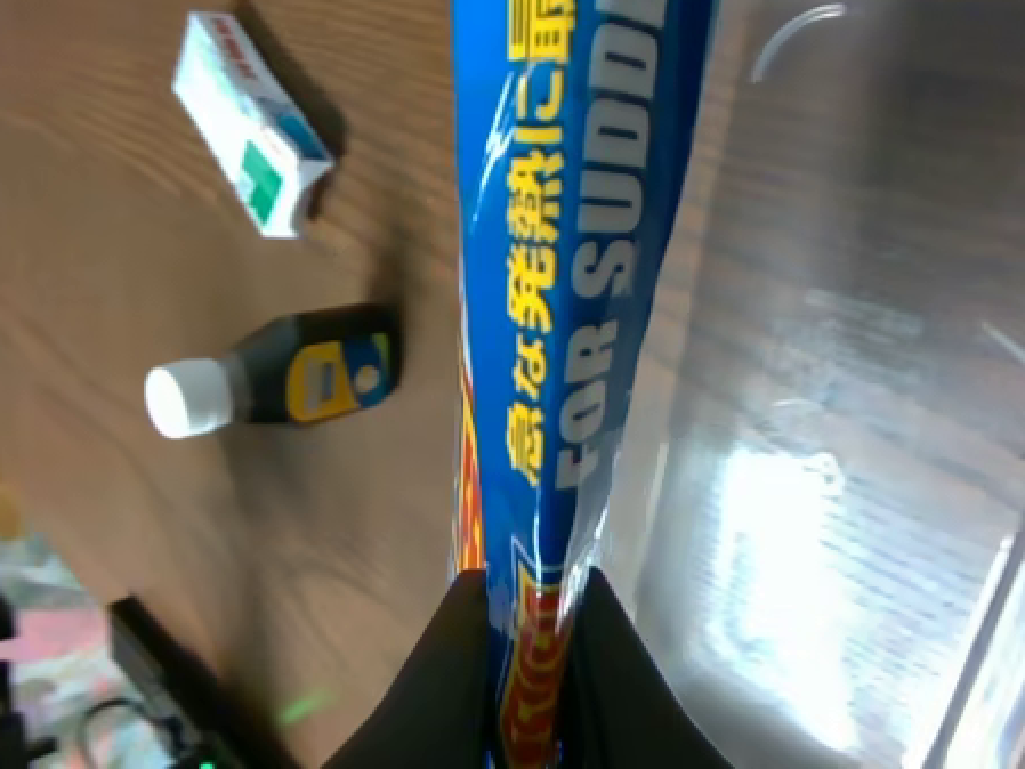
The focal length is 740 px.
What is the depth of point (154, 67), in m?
0.468
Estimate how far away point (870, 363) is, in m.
0.227
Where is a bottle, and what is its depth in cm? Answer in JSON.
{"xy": [311, 370], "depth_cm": 32.3}
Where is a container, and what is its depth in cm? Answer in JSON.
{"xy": [975, 188], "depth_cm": 20.1}
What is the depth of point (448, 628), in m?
0.074
